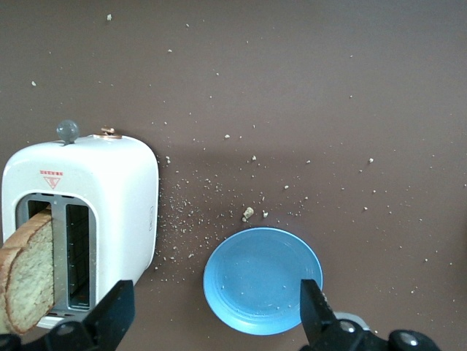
Question: The distance from the gripper fingertips to the toaster is what? Tell me briefly.
Answer: Roughly 7.7 inches.

Question: Relative to the hand, does the slice fall on the left or right? Tell me briefly.
Answer: Left, no doubt.

Question: Which way, and how far, should the hand shift sideways to be centered on the blue plate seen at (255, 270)? Tell me briefly.
Answer: Best guess: 1.7 inches right.

Question: What is the remaining forward travel for the fingers to reach the blue plate? Tell me briefly.
Answer: 12.1 inches or so.

Question: Say the depth of the slice. Tell me briefly.
Answer: Maybe 10.6 inches.

